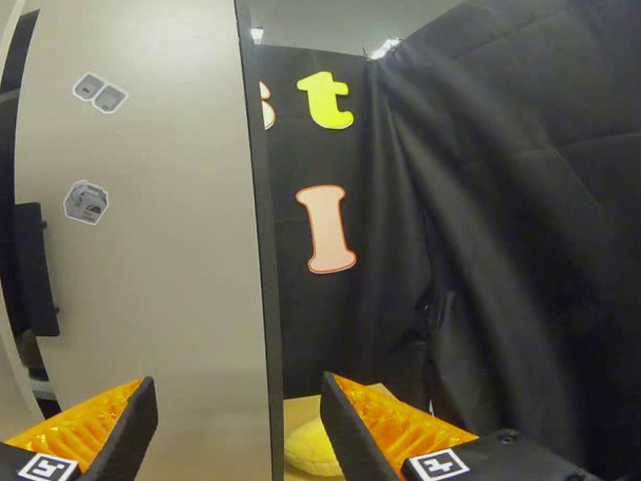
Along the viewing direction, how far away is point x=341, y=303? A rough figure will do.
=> 1146 mm
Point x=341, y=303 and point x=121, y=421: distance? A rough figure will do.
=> 1082 mm
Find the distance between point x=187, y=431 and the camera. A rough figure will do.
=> 312 mm
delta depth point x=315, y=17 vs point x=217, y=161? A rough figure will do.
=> 942 mm
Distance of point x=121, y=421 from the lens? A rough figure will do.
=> 87 mm
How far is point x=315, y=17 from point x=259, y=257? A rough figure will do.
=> 1504 mm
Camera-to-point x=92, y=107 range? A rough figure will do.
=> 246 mm
